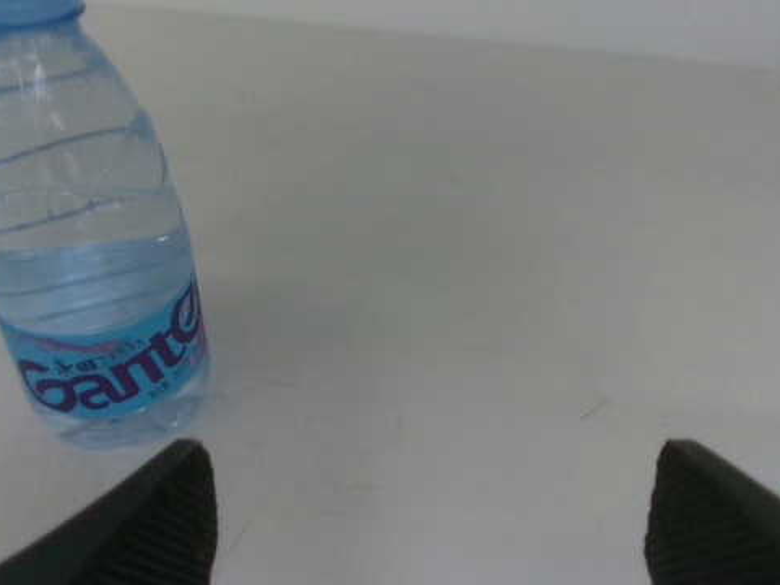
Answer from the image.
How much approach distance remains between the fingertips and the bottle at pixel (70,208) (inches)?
It's 4.0in.

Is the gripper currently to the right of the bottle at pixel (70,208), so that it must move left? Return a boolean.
true

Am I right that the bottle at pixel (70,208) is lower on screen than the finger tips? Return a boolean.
False.

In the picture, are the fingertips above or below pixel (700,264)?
In the picture, the fingertips are below pixel (700,264).

